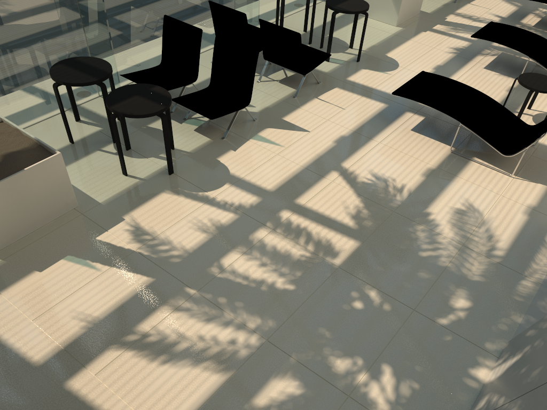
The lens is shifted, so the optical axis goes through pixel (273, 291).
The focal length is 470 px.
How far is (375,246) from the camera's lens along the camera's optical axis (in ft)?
15.7

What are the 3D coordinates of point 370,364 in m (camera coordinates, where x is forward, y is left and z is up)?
(3.85, -0.81, -0.60)

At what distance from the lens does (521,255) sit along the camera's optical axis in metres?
4.82

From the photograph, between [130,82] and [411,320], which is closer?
[411,320]

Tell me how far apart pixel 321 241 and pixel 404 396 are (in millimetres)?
1830

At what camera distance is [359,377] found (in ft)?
12.4

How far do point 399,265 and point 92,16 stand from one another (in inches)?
183

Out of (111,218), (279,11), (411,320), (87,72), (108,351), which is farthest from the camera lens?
(279,11)

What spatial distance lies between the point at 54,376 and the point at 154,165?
9.36ft

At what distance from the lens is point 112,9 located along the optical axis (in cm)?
596

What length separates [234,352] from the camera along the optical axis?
3.85 meters

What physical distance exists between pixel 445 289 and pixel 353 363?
131cm

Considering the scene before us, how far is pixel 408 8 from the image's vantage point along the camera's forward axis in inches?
347

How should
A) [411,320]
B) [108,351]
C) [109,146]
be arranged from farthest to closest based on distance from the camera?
1. [109,146]
2. [411,320]
3. [108,351]

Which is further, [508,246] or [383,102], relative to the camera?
[383,102]

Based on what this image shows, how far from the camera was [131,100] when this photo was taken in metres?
4.91

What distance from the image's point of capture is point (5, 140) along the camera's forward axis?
4578 millimetres

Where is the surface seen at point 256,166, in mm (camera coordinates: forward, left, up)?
(5576, 208, 1495)

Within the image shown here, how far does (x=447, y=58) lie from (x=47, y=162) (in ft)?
22.4

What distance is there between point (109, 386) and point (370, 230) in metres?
3.00

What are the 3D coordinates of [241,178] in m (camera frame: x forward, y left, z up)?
(5.42, 0.37, 1.32)

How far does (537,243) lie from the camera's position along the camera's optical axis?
4964 millimetres
